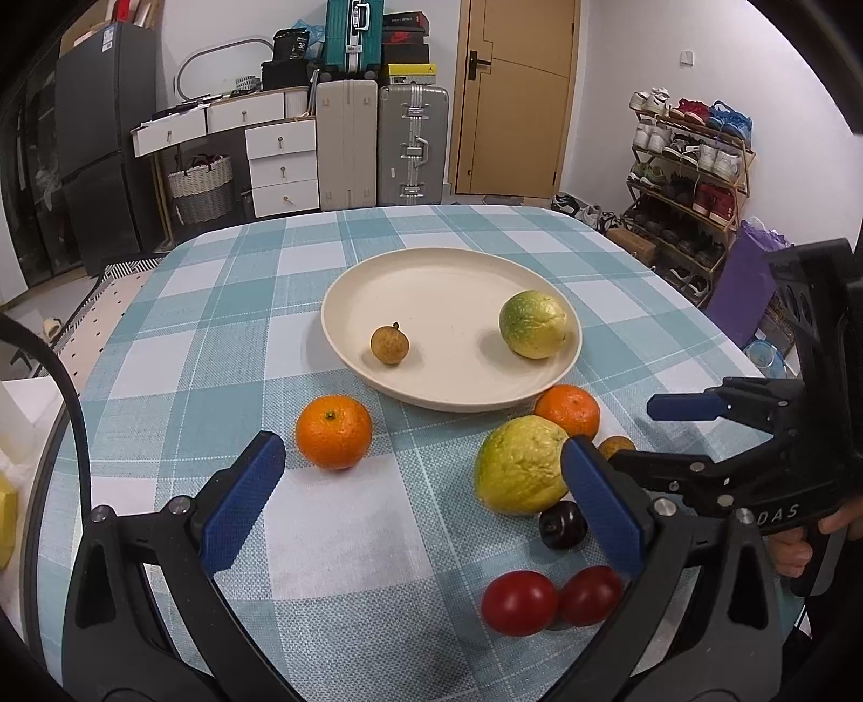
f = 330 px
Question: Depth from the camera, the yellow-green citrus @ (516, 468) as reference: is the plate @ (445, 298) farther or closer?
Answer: farther

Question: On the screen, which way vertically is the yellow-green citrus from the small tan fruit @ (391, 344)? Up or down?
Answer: down

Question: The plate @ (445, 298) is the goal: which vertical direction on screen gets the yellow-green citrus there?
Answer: up

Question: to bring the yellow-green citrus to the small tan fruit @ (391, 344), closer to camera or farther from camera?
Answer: farther

